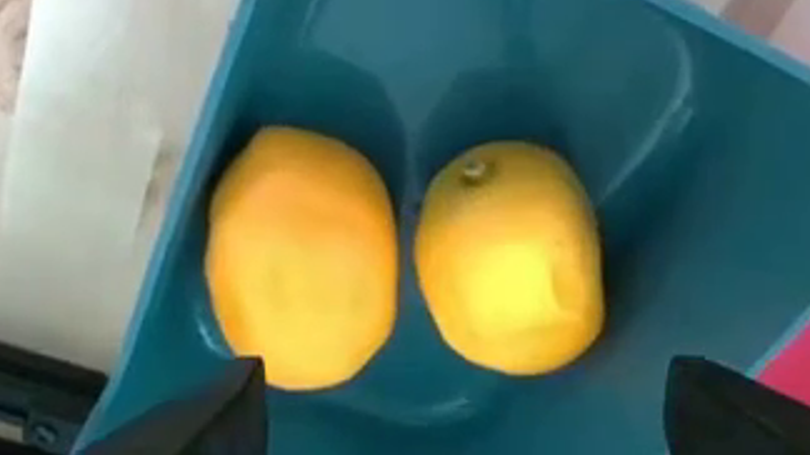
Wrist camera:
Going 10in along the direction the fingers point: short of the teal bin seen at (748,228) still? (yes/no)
No.
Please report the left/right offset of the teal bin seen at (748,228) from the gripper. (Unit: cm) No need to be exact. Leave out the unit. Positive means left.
-8
